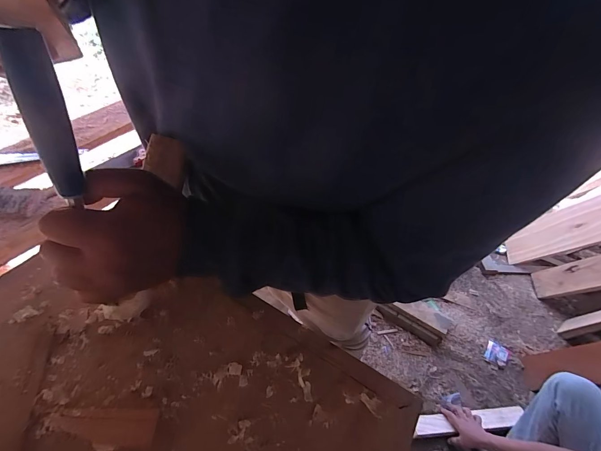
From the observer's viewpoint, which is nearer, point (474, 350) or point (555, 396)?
point (555, 396)

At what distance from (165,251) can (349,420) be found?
22.6 centimetres

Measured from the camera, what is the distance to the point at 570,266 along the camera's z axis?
3.994 ft

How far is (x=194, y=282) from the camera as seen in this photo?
1.130 ft

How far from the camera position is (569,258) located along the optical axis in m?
1.38

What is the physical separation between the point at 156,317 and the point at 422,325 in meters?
1.12

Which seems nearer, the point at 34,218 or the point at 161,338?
the point at 161,338

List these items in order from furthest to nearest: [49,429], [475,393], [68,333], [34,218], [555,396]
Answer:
[475,393] → [555,396] → [34,218] → [68,333] → [49,429]

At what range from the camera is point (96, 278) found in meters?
0.24

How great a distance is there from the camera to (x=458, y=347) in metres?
1.20

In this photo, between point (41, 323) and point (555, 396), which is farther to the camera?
point (555, 396)

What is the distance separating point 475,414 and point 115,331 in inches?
47.34

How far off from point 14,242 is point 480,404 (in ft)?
5.08

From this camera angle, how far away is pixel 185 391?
0.881ft

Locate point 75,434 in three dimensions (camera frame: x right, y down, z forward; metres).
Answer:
(-0.186, 0.173, 0.240)

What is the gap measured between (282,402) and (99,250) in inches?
8.17

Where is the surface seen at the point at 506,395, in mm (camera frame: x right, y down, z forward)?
(778, 642, 1096)

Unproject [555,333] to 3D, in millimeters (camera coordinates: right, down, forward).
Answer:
(1075, 458, 1227)

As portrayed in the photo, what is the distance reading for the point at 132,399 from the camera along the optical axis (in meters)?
0.26

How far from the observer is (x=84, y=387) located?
0.27 meters

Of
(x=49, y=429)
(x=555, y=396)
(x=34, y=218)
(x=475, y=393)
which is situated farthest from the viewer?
(x=475, y=393)

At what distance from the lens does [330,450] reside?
0.797 ft

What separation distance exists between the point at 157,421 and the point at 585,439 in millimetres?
1074
